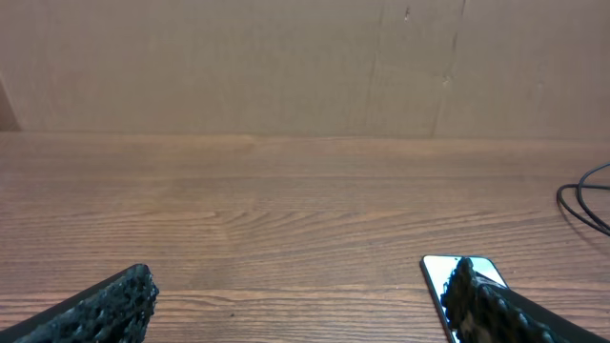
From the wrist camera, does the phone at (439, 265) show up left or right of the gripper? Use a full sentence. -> With the gripper as reference, the phone at (439, 265) sits to the right.
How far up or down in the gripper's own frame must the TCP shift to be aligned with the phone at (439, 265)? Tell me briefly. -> Move the gripper 15.8 centimetres down.
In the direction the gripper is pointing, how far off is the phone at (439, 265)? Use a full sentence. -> The axial distance from the jaws to the phone at (439, 265) is 17.7 centimetres.
